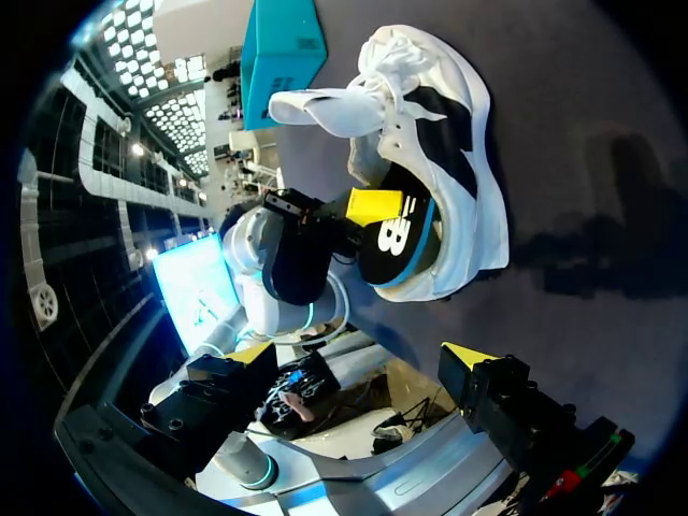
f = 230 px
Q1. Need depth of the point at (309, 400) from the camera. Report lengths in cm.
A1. 138.6 centimetres

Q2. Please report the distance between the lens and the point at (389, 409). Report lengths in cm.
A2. 264.7 centimetres

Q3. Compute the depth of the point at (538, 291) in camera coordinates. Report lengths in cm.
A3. 16.0 centimetres

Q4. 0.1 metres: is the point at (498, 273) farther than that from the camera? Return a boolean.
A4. True

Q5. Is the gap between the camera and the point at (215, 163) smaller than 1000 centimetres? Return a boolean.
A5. True

